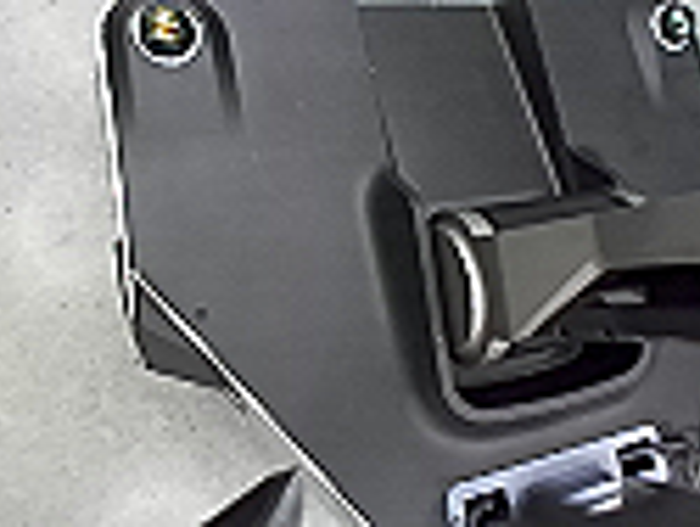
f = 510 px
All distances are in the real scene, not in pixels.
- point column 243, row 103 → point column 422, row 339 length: 24.8 centimeters
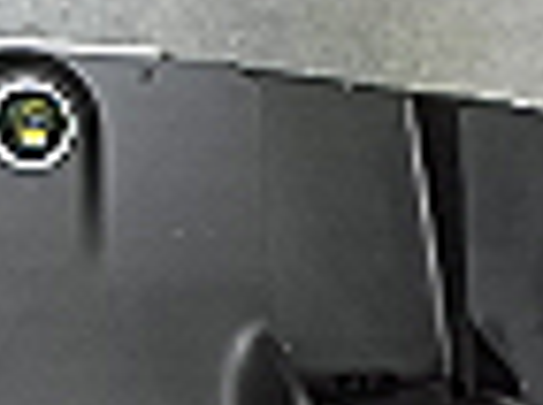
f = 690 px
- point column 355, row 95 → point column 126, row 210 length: 26.5 centimeters
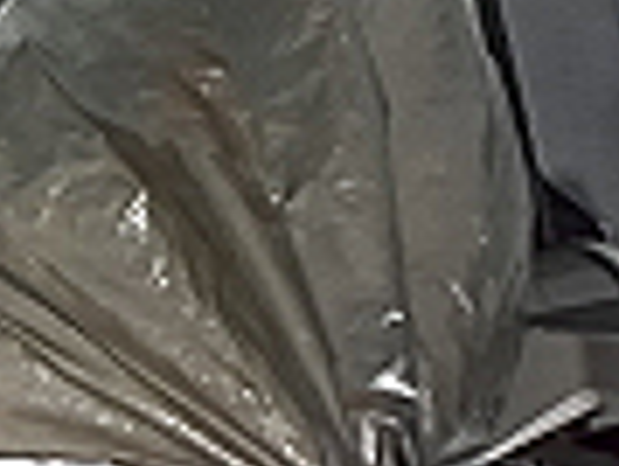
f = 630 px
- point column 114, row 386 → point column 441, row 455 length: 7.4 centimeters
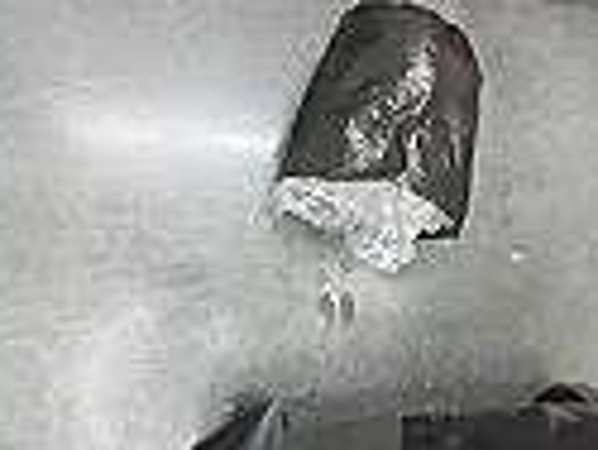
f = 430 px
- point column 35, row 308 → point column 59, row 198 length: 16.2 centimeters
